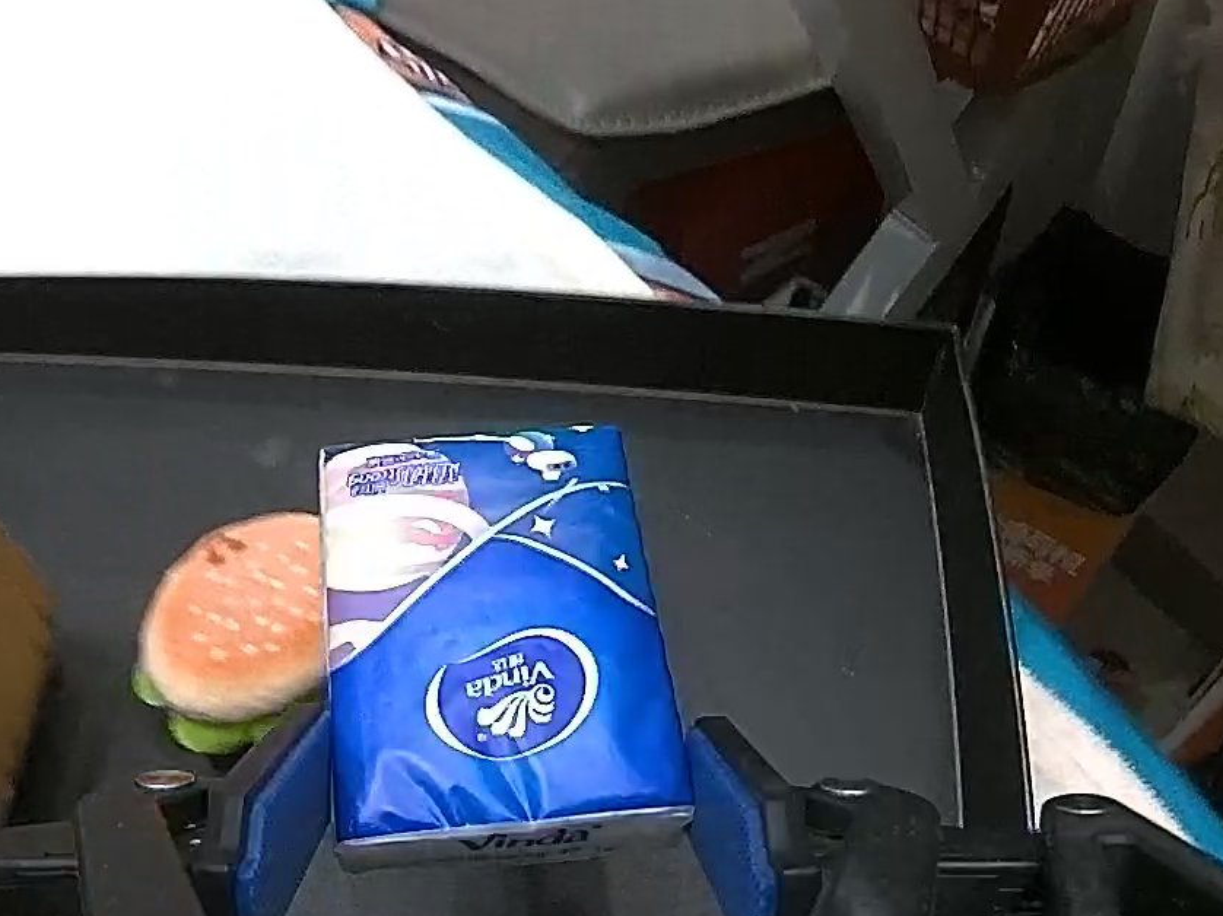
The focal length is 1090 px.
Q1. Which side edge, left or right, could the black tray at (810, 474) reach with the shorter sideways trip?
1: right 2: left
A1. 1

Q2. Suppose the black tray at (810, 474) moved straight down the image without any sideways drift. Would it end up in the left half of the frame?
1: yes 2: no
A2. 2

